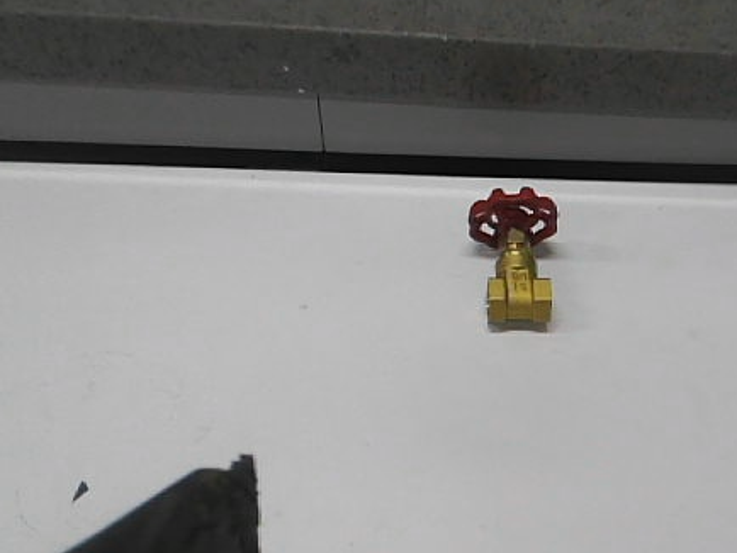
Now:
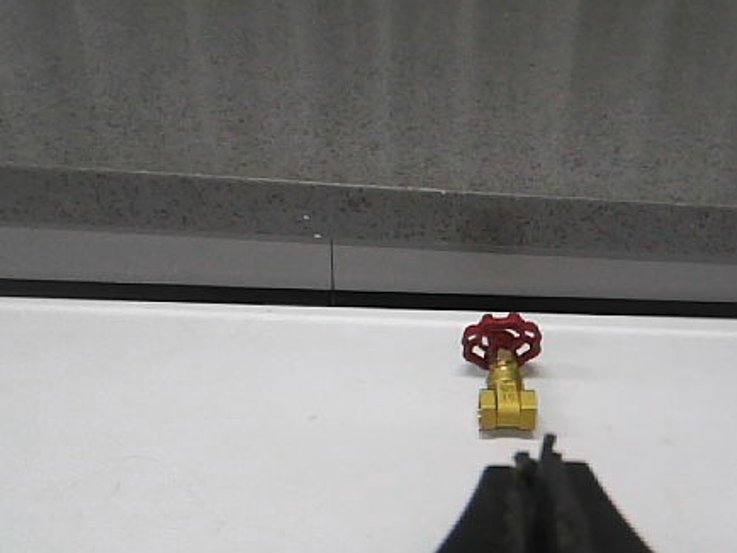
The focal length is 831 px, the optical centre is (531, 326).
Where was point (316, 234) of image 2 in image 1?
[299, 89]
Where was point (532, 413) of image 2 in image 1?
[546, 304]
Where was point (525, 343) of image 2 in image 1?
[540, 220]
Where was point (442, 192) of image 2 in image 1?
[443, 39]
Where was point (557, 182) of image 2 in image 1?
[581, 24]
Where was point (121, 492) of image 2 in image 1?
[94, 394]
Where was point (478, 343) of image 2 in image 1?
[486, 220]
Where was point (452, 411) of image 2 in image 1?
[458, 298]
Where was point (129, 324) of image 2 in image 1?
[97, 192]
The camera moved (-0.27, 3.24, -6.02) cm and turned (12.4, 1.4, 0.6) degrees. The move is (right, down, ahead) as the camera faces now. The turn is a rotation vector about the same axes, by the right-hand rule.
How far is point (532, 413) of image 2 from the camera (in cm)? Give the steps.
Same point in image 1: (546, 304)
Lens distortion: small
With the camera's turn undone = (546, 304) rotated by (-12.4, -1.4, -0.6) degrees = (526, 486)
Disparity in y = 486 − 413 = 73 px
Pixels from centre = 486 − 326 = 160 px
Depth = (focal length × move down − pixels from centre × move ahead) ÷ disparity = (831 × 3.24 − 160 × (-6.02)) ÷ 73 = (2692.44 − (-963.2)) ÷ 73 = 3655.64 ÷ 73 = 50.1 cm
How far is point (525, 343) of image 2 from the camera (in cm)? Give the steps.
Same point in image 1: (540, 220)
Lens distortion: small
With the camera's turn undone = (540, 220) rotated by (-12.4, -1.4, -0.6) degrees = (519, 401)
Disparity in y = 401 − 343 = 58 px
Pixels from centre = 401 − 326 = 75 px
Depth = (focal length × move down − pixels from centre × move ahead) ÷ disparity = (831 × 3.24 − 75 × (-6.02)) ÷ 58 = (2692.44 − (-451.5)) ÷ 58 = 3143.94 ÷ 58 = 54.2 cm
